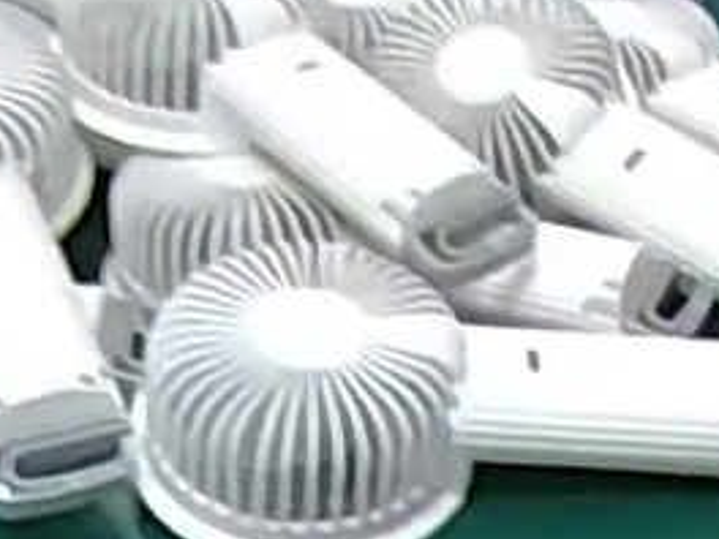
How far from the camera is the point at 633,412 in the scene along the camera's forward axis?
17.12 inches

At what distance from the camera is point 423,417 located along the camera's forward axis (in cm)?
43.1

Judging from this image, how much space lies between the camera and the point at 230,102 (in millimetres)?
513

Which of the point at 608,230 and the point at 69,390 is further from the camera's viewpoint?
the point at 608,230

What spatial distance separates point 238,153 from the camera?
0.522 m

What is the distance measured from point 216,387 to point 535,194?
140 mm

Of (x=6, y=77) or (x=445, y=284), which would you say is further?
(x=6, y=77)

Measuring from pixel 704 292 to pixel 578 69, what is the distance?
91mm

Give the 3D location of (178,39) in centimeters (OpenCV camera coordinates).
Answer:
(-5.2, -6.7, 51.1)

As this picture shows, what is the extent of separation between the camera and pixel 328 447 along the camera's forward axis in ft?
1.408

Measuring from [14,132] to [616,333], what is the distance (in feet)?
0.579

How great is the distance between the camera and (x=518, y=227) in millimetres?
479

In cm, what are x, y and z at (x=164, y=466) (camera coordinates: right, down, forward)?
(-4.8, 4.9, 43.9)

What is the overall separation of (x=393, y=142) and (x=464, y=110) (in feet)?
0.109

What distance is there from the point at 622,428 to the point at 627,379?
0.014 m

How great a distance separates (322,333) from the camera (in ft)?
1.424

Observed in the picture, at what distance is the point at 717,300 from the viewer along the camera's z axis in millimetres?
499

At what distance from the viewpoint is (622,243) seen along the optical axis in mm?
501

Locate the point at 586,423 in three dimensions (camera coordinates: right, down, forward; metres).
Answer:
(0.057, 0.039, 0.435)

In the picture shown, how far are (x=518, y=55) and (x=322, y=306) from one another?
13.7cm
